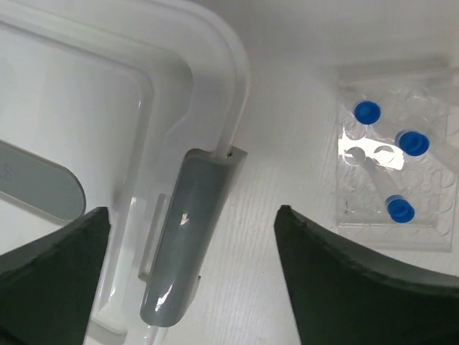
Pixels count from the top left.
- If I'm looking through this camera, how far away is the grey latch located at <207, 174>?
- Measured from the camera, the grey latch located at <207, 174> is 0.126m away.
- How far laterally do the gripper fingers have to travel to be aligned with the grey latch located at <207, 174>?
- Lining my fingers up with the grey latch located at <207, 174> takes a sideways move of 0.007m right.
